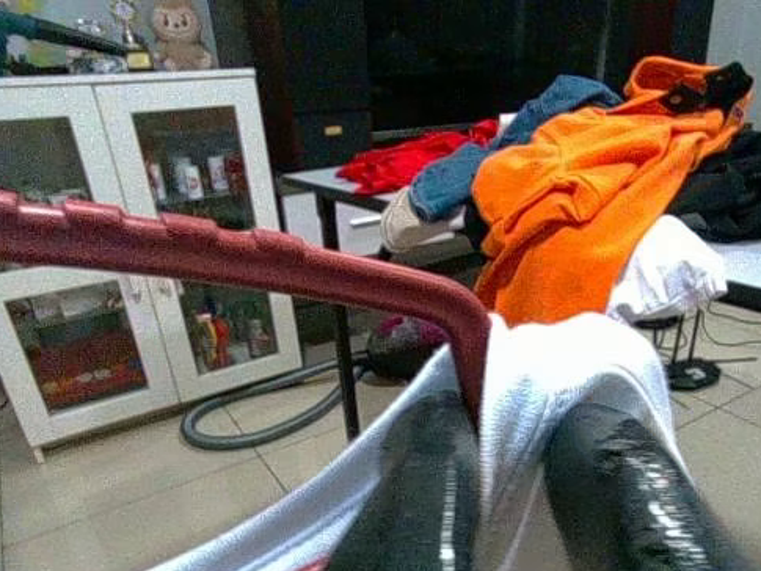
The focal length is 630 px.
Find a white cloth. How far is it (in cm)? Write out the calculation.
Position in the image: (672, 275)
Opposite edges: (631, 256), (692, 308)
Apparent size = sqrt((692 - 631)^2 + (308 - 256)^2) = 80 px
Real size: about 7.5 cm
Depth = focal length * real size / apparent size = 630 * 7.5 / 80 = 59.1 cm
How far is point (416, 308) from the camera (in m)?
0.09
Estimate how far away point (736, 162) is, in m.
0.69
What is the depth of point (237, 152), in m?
1.55
